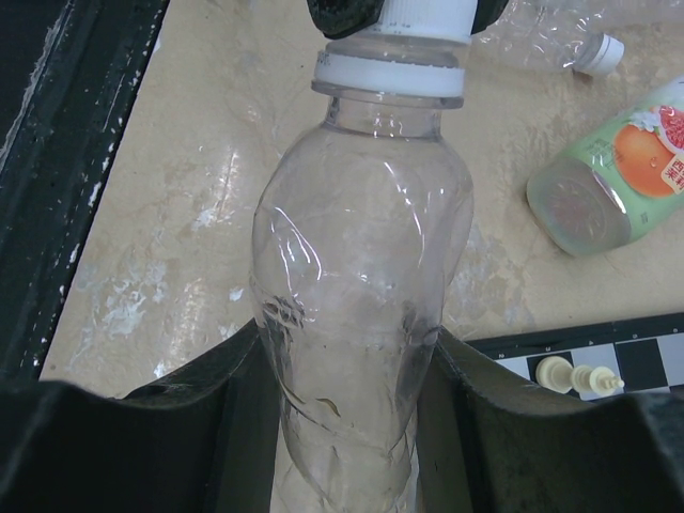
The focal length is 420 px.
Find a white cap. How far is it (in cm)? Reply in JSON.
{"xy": [602, 64], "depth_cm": 34.5}
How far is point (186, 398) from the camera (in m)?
0.070
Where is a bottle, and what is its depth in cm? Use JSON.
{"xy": [613, 184], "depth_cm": 26.1}
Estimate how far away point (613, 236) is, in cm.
27.6
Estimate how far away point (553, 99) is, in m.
0.361
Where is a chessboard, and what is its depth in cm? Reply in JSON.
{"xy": [642, 350], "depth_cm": 30.6}
